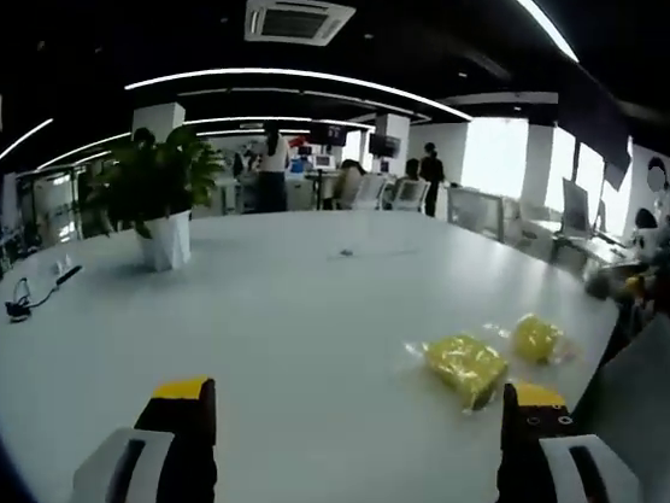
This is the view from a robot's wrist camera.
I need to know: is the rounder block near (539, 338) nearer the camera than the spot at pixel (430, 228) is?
Yes.
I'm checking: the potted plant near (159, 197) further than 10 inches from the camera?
Yes.
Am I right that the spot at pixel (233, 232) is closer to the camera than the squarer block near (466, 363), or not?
No.
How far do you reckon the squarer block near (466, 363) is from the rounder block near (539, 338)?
6.1 inches.
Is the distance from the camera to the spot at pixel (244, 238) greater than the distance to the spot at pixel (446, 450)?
Yes.
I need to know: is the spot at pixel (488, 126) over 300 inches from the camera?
No.
